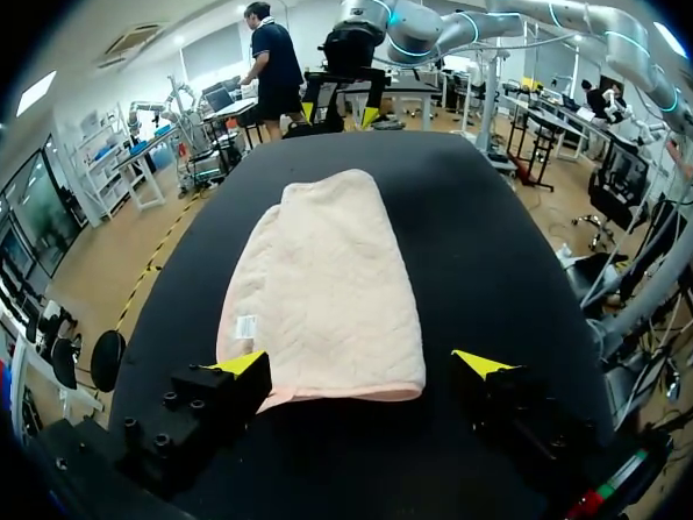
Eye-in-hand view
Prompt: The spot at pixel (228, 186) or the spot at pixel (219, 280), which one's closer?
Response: The spot at pixel (219, 280).

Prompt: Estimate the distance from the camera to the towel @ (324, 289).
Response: 264 millimetres.

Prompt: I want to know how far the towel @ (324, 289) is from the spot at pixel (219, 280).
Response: 171 millimetres.

